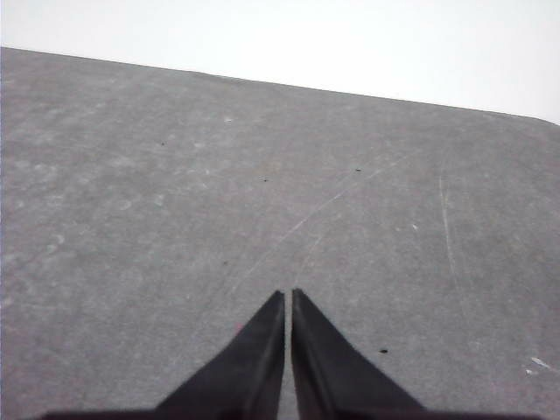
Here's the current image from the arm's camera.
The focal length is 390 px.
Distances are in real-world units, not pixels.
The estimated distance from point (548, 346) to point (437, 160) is 28 centimeters.
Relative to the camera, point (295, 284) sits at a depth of 29 centimeters.
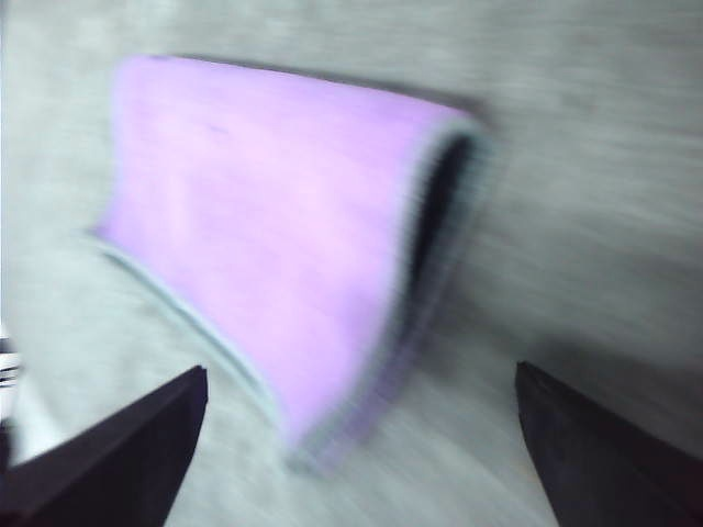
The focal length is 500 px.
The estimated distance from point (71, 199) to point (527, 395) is 39 centimeters.
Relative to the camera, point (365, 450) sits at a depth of 16 centimeters.
